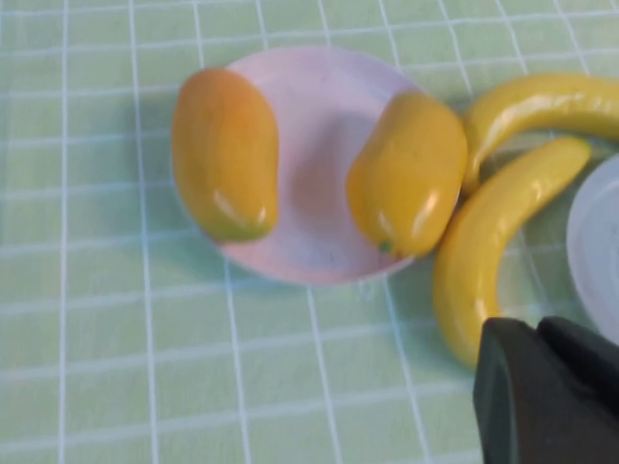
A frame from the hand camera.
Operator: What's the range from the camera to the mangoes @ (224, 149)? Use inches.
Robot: 12.9
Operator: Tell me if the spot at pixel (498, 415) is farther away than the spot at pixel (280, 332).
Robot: no
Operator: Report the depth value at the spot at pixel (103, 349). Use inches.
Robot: 13.2
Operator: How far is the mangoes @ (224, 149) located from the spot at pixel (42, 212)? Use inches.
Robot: 5.2
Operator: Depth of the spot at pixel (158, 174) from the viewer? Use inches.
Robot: 15.3
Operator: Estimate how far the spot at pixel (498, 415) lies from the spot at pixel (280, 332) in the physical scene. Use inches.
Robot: 10.7
